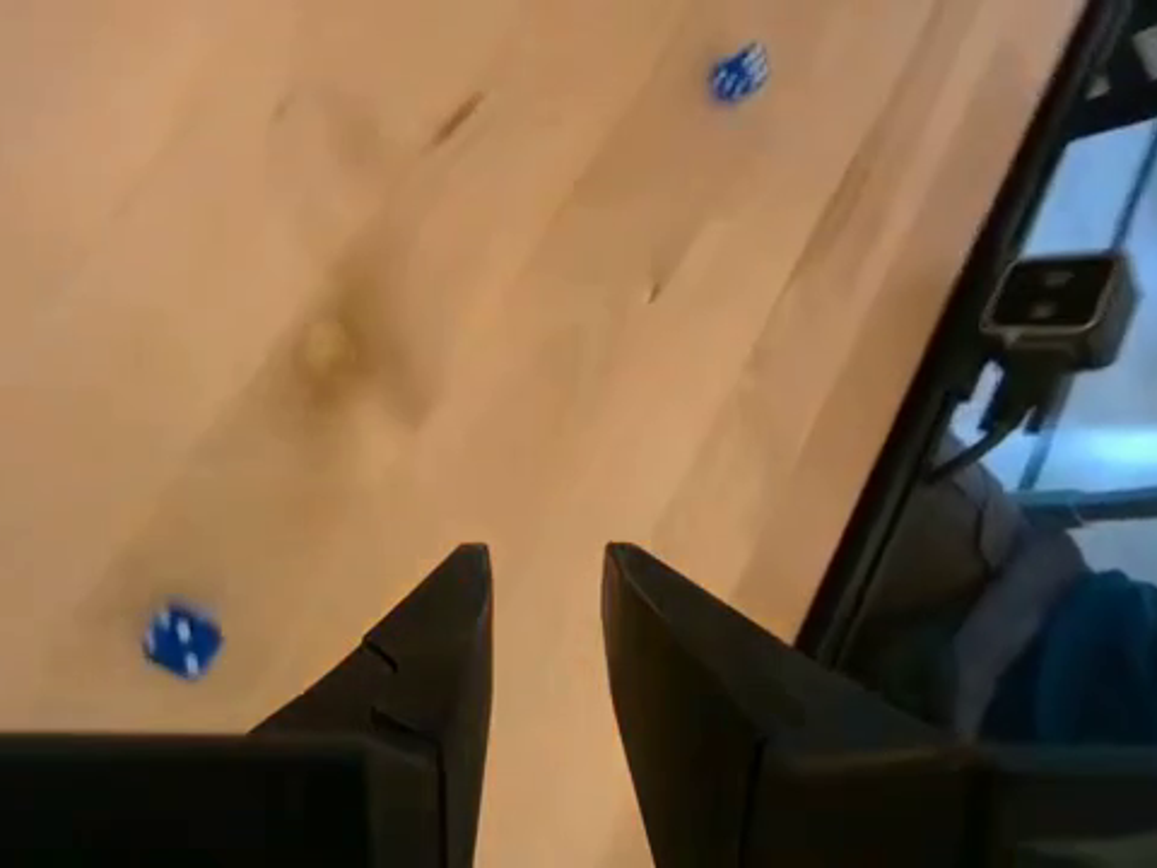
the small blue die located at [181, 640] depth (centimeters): 18
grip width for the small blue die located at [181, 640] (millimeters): 16
